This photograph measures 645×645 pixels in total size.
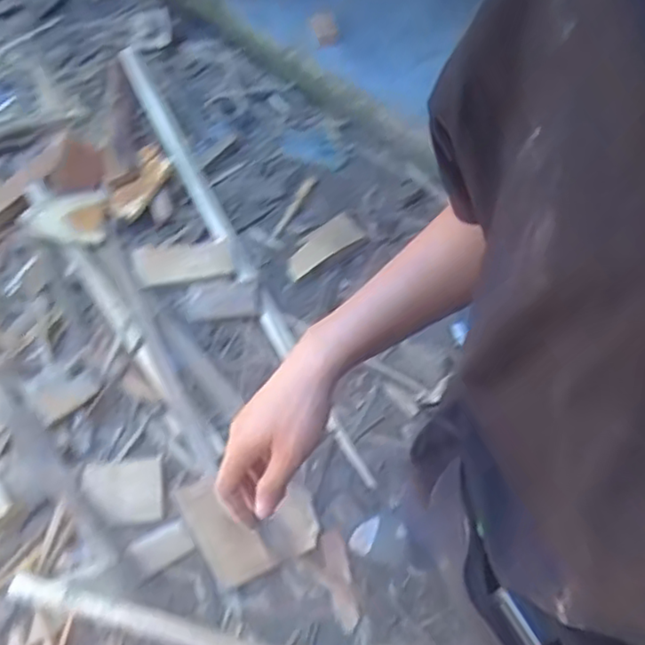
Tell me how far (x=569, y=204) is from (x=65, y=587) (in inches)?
52.66

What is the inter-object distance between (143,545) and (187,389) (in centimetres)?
37.6

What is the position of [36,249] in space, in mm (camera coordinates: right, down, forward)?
(-787, -202, 1817)

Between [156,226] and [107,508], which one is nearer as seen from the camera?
[107,508]

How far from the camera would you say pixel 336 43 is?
239.6 cm

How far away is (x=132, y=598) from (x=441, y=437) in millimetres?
978

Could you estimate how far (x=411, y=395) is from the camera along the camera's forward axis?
1644mm

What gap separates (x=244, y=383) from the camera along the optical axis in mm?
1674

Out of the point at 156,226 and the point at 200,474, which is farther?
the point at 156,226

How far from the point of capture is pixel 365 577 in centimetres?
142.5

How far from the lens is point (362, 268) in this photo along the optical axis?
6.201ft

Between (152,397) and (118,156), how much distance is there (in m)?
0.909

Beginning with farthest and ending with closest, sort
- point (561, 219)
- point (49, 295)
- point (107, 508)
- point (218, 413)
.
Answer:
1. point (49, 295)
2. point (218, 413)
3. point (107, 508)
4. point (561, 219)

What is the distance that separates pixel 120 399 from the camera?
157.9 cm

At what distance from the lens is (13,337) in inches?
65.96

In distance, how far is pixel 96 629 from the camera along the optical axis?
132.3 cm

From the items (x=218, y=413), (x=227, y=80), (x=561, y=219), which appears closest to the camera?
(x=561, y=219)

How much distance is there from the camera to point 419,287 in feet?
1.729

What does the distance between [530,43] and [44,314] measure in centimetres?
163.8

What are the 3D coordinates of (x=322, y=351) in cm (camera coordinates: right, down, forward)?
(0.0, 2.3, 52.0)

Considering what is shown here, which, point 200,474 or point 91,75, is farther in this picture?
point 91,75

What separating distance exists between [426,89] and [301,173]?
2.024 feet

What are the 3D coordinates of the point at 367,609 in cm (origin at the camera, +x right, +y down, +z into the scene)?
(9.5, 61.0, 139.9)
